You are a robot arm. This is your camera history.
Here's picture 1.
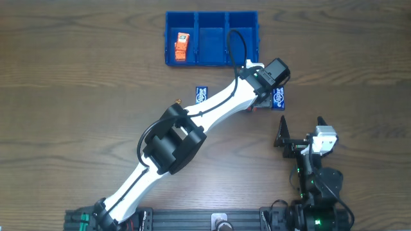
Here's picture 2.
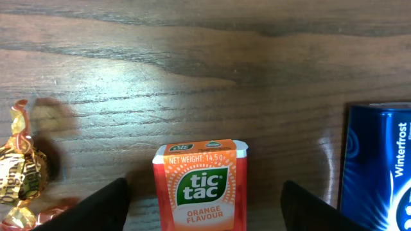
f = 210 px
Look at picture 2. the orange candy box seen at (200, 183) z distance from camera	3.3 inches
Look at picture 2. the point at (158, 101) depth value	3.8 inches
